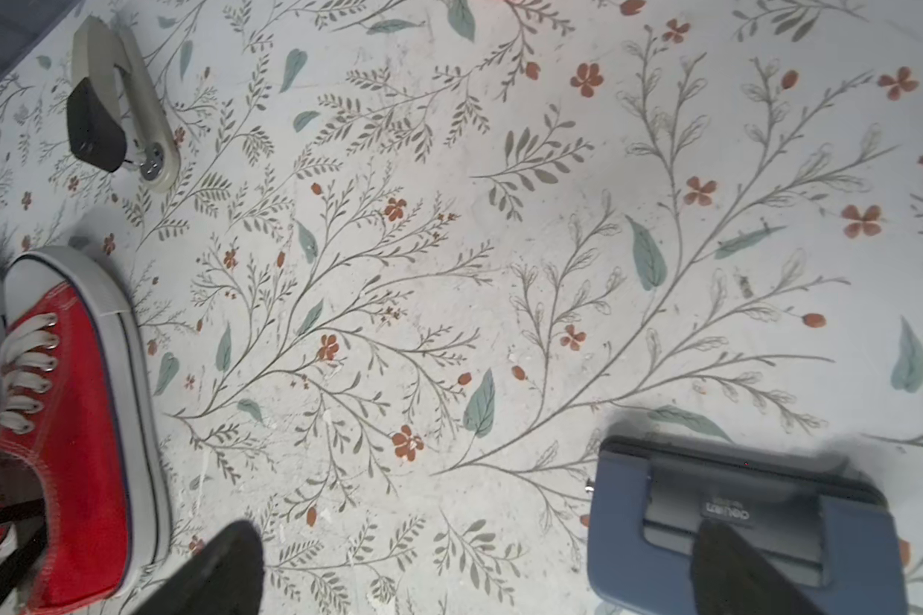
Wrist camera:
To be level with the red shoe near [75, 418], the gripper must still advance 19 cm.
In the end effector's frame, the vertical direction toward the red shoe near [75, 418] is down.
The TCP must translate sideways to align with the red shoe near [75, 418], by 27 cm left.
